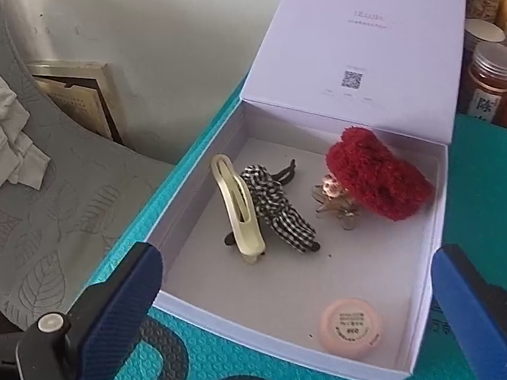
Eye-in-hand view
**Can you estimate how wide the red scrunchie located at [379, 181] actually is? Reply in plain English.**
roughly 5.4cm

**So which is further, the red scrunchie located at [379, 181] or the box located at [415, 345]? Reply in plain English.**
the red scrunchie

**I need the length of the red scrunchie located at [379, 181]. Reply in plain English.**
Best guess, 10.0cm.

**how far apart the box located at [415, 345] and the red scrunchie located at [379, 181]
Reply in plain English.**
Just about 14.0cm.

